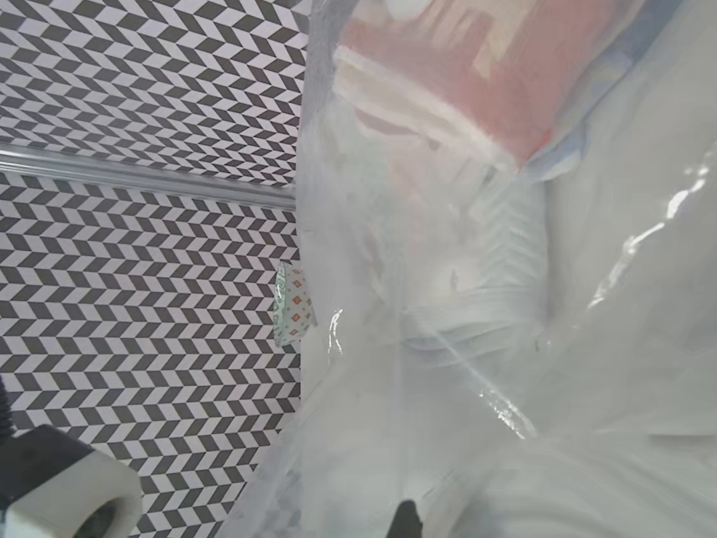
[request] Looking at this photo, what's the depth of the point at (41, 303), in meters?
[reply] 0.717 m
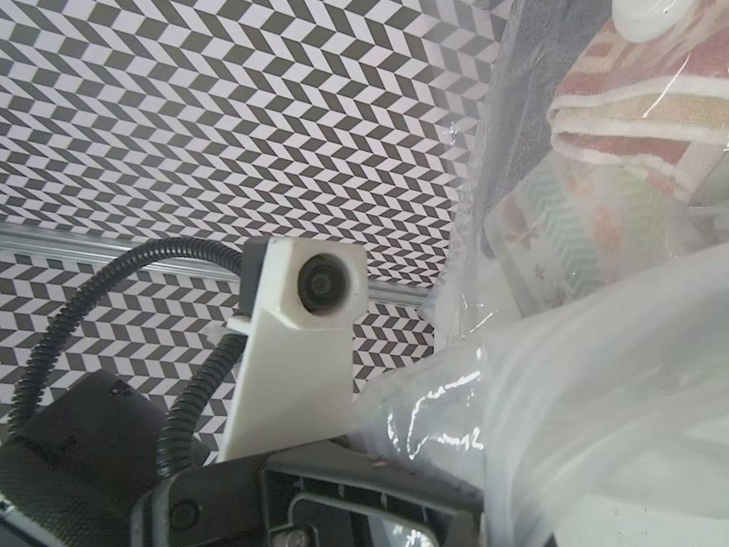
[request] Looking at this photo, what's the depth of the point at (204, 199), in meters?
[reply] 0.738 m
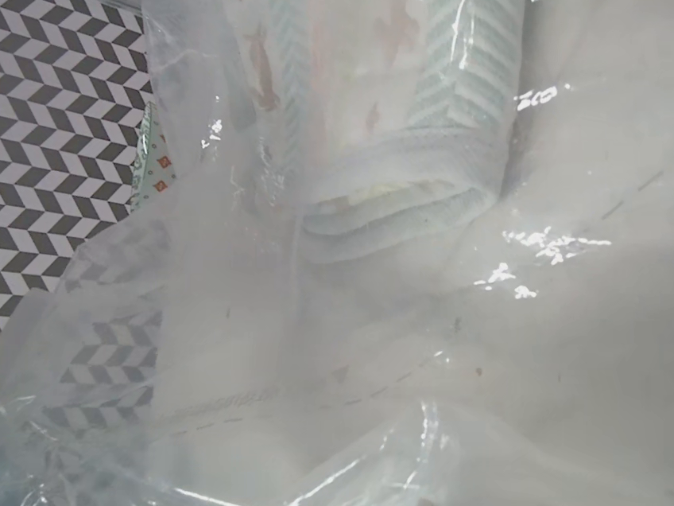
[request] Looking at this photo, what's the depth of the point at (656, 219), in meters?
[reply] 0.101 m
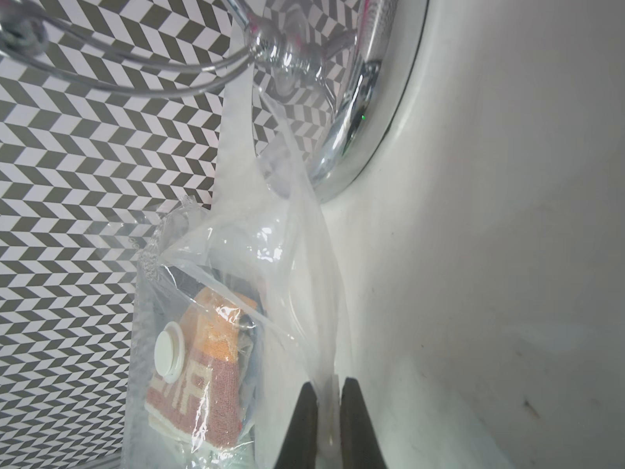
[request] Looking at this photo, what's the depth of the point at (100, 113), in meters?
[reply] 0.345 m
